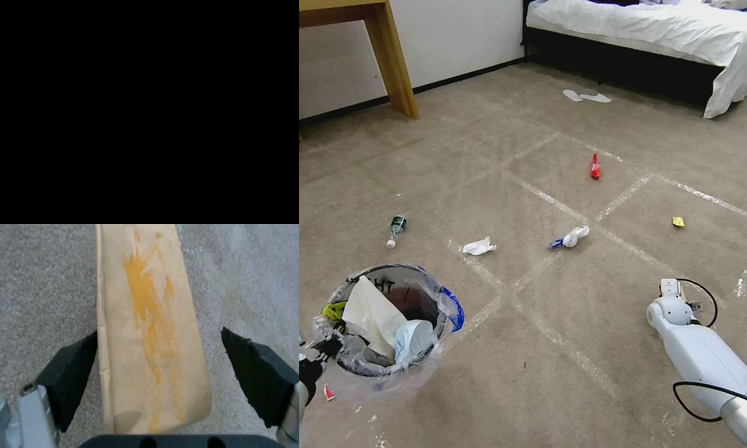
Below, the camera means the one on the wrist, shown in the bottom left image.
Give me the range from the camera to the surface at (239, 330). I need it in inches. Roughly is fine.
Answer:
12 inches.
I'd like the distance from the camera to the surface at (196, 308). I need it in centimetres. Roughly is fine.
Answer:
25 centimetres.
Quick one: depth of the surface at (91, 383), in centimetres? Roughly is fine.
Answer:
16 centimetres.
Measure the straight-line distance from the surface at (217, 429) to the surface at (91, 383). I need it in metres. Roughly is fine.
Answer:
0.19 metres.
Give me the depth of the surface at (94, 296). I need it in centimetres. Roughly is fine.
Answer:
17 centimetres.
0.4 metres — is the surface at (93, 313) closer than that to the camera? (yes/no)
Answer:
Yes.
